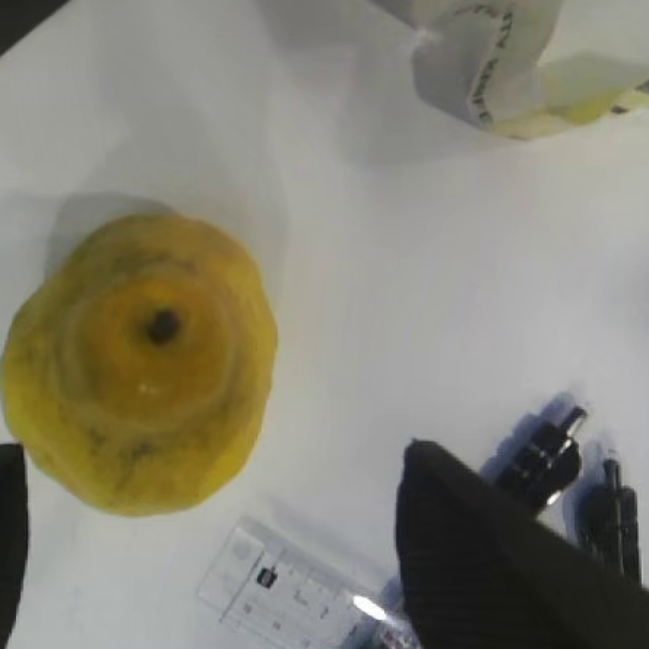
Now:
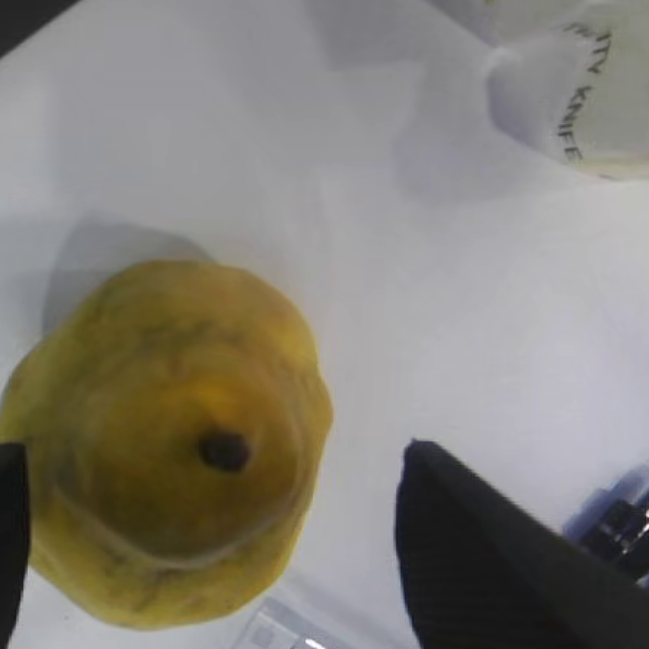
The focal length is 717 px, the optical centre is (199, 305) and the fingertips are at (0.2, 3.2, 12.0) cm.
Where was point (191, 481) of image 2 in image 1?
[142, 352]
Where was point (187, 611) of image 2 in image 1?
[160, 490]
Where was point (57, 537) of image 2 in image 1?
[54, 428]
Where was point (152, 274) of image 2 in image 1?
[126, 224]
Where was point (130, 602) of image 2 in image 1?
[113, 480]
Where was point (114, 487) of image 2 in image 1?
[88, 363]
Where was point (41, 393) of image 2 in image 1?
[39, 318]
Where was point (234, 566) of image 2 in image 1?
[195, 450]
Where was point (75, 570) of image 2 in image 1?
[69, 458]
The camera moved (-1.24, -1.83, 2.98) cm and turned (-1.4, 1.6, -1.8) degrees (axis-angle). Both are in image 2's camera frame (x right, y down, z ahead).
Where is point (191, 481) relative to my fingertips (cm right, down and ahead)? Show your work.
Same point in image 1: (142, 352)
Lens distortion: small
With the camera's turn undone = (142, 352) rotated by (1.4, -1.6, 1.8) degrees = (121, 332)
Disparity in y = 332 - 481 = -149 px
Pixels from centre = 332 - 305 = 27 px
Depth = (focal length × move down - pixels from centre × move ahead) / disparity = (717 × (-1.83) - 27 × 2.98) / (-149) = (-1312.11 - 80.46) / (-149) = -1392.57 / (-149) = 9.3 cm
Right of the camera = (x - centre x) × depth / focal length = (191 - 199) × 9.3 / 717 = -0.1 cm
Down from the camera = (y - centre y) × depth / focal length = (481 - 305) × 9.3 / 717 = 2.3 cm
Offset = (right, down, depth) - fingertips = (-0.1, 2.3, 9.3) - (0.2, 3.2, 12.0) = (-0.3, -0.9, -2.7) cm
Between the fingers? no
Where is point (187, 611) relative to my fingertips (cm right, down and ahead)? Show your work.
Same point in image 1: (160, 490)
Lens distortion: small
With the camera's turn undone = (160, 490) rotated by (1.4, -1.6, 1.8) degrees = (135, 470)
Disparity in y = 470 - 611 = -141 px
Pixels from centre = 470 - 305 = 165 px
Depth = (focal length × move down - pixels from centre × move ahead) / disparity = (717 × (-1.83) - 165 × 2.98) / (-141) = (-1312.11 - 491.7) / (-141) = -1803.81 / (-141) = 12.8 cm
Right of the camera = (x - centre x) × depth / focal length = (187 - 199) × 12.8 / 717 = -0.2 cm
Down from the camera = (y - centre y) × depth / focal length = (611 - 305) × 12.8 / 717 = 5.5 cm
Offset = (right, down, depth) - fingertips = (-0.2, 5.5, 12.8) - (0.2, 3.2, 12.0) = (-0.4, 2.3, 0.8) cm
Between the fingers? no
